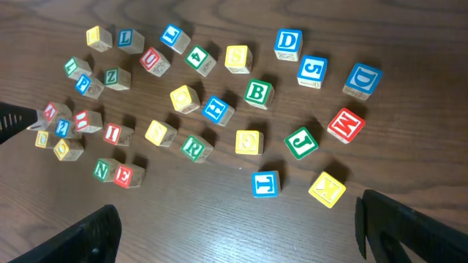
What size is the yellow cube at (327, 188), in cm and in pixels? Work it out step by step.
Real size ≈ 3.0 cm
Edge pixels: (319, 200), (335, 179)
Apparent size = sqrt((335 - 319)^2 + (200 - 179)^2) = 26 px
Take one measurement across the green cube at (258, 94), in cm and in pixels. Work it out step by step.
Real size ≈ 3.3 cm
Edge pixels: (255, 105), (263, 81)
Apparent size = sqrt((263 - 255)^2 + (105 - 81)^2) = 25 px
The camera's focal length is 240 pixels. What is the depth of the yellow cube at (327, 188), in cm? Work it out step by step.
Distance = focal length * real size / apparent size = 240 * 3.0 / 26 = 27.7 cm
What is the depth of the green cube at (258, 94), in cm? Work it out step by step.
Distance = focal length * real size / apparent size = 240 * 3.3 / 25 = 31.7 cm
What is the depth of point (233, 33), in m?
0.365
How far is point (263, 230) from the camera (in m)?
0.313
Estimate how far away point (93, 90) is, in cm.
42.4
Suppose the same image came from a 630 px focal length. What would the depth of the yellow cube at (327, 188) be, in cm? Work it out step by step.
Distance = focal length * real size / apparent size = 630 * 3.0 / 26 = 72.7 cm
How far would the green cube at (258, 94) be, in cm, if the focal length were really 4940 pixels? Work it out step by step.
Distance = focal length * real size / apparent size = 4940 * 3.3 / 25 = 652.1 cm
